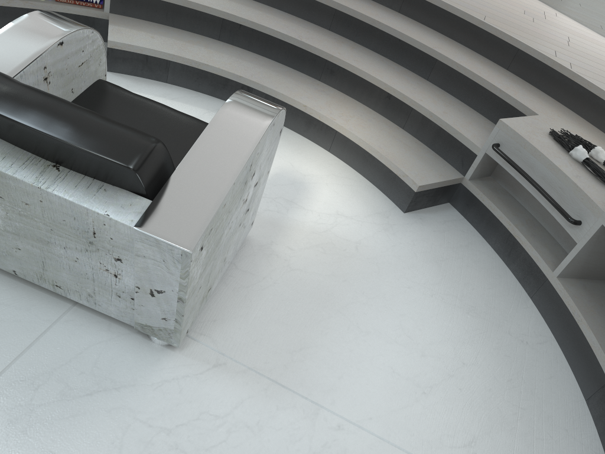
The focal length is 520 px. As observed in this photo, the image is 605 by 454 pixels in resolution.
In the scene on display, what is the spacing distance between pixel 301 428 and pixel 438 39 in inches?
96.9

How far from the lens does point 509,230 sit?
2465 mm

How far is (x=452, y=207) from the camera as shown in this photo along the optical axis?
2.74 meters

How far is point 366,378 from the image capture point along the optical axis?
1.75 m

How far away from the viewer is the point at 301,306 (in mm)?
1906

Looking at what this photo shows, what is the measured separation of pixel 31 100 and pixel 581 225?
2.01 metres

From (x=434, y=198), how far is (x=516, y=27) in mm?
1368

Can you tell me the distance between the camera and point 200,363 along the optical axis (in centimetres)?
161

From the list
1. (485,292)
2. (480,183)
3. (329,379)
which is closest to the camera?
(329,379)

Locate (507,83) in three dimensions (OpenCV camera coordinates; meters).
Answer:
(1.13, -0.70, 2.89)

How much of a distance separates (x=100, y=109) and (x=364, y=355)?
1.22m

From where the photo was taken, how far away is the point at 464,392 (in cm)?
183

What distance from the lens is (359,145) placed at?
2667 millimetres

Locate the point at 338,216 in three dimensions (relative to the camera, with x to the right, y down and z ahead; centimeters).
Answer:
(17, 2, 239)

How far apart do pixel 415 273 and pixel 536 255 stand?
0.57 m

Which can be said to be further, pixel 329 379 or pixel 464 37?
pixel 464 37

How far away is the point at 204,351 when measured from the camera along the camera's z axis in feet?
5.39

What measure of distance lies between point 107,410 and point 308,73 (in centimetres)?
217

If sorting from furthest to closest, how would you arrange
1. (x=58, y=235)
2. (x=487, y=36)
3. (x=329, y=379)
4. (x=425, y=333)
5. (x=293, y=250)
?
(x=487, y=36) > (x=293, y=250) > (x=425, y=333) > (x=329, y=379) > (x=58, y=235)

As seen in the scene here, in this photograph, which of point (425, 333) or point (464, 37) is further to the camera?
point (464, 37)

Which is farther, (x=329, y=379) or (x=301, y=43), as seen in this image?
(x=301, y=43)

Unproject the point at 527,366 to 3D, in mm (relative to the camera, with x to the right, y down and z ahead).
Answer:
(864, 597, 2012)

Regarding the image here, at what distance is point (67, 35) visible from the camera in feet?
5.13
